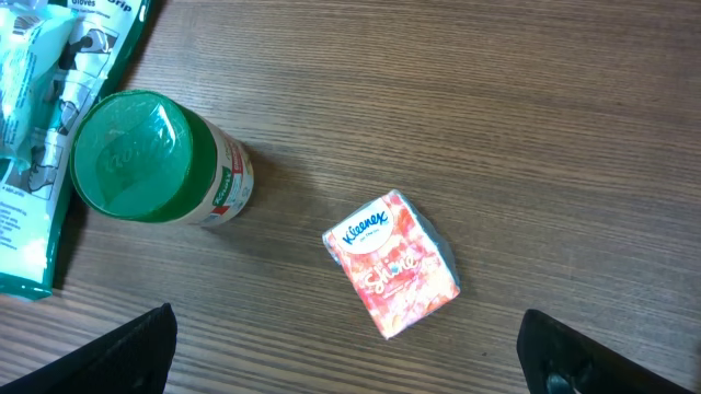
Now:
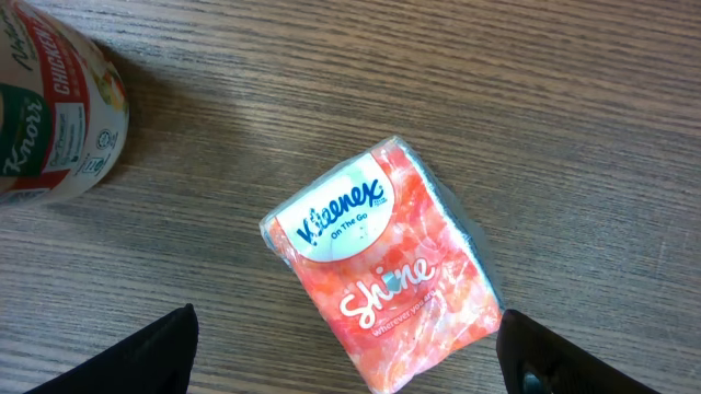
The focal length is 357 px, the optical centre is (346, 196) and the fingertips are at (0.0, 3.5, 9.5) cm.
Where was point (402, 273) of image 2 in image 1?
[399, 263]
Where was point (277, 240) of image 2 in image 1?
[332, 242]
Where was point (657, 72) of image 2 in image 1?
[555, 152]
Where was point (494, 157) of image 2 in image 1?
[458, 202]
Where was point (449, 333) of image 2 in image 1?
[426, 298]
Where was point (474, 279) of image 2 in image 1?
[440, 267]
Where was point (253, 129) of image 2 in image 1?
[319, 187]
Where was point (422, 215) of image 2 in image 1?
[409, 230]
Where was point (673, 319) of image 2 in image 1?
[584, 307]
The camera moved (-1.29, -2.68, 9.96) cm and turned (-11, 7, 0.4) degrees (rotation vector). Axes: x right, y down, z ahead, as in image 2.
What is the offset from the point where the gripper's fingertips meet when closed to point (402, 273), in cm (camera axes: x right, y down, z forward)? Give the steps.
In image 1: (399, 263)
Lens distortion: small
Corrected for the turn = (399, 263) rotated by (11, -7, -0.4) degrees = (355, 193)
Shift in y = 193 - 273 = -80 px
Pixels from centre = 193 - 196 = -3 px
Depth = (focal length * move down - pixels from centre * move ahead) / shift = (357 * (-2.68) - (-3) * 9.96) / (-80) = (-956.76 - (-29.88)) / (-80) = -926.88 / (-80) = 11.6 cm
Right of the camera = (x - centre x) * depth / focal length = (402 - 346) * 11.6 / 357 = 1.8 cm
Down from the camera = (y - centre y) * depth / focal length = (273 - 196) * 11.6 / 357 = 2.5 cm
From the fingertips = (right, down, depth) - fingertips = (1.8, 2.5, 11.6) - (0.0, 3.5, 9.5) = (1.8, -1.0, 2.1) cm
Between the fingers? no
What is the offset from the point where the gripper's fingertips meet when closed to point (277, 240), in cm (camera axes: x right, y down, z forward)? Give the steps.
In image 1: (332, 242)
Lens distortion: small
Corrected for the turn = (332, 242) rotated by (11, -7, -0.4) degrees = (288, 173)
Shift in y = 173 - 240 = -67 px
Pixels from centre = 173 - 196 = -23 px
Depth = (focal length * move down - pixels from centre * move ahead) / shift = (357 * (-2.68) - (-23) * 9.96) / (-67) = (-956.76 - (-229.08)) / (-67) = -727.68 / (-67) = 10.9 cm
Right of the camera = (x - centre x) * depth / focal length = (277 - 346) * 10.9 / 357 = -2.1 cm
Down from the camera = (y - centre y) * depth / focal length = (240 - 196) * 10.9 / 357 = 1.3 cm
From the fingertips = (right, down, depth) - fingertips = (-2.1, 1.3, 10.9) - (0.0, 3.5, 9.5) = (-2.1, -2.2, 1.4) cm
Between the fingers? no
